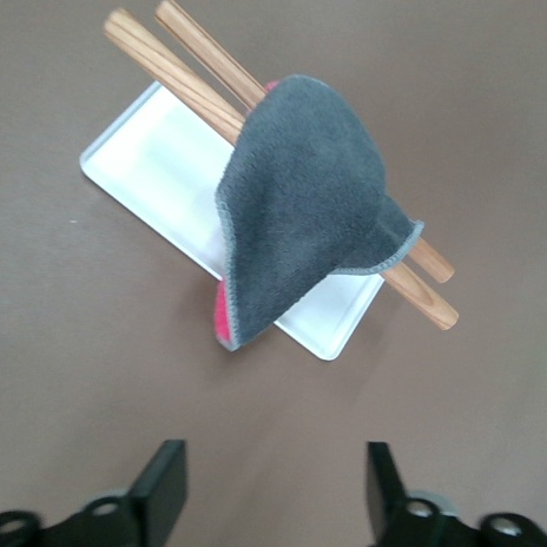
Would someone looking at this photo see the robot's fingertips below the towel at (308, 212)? Yes.
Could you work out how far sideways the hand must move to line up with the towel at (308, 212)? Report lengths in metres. Maybe 0.012 m to the right.
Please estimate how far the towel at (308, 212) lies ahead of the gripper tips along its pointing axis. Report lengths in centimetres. 7.8 cm ahead.
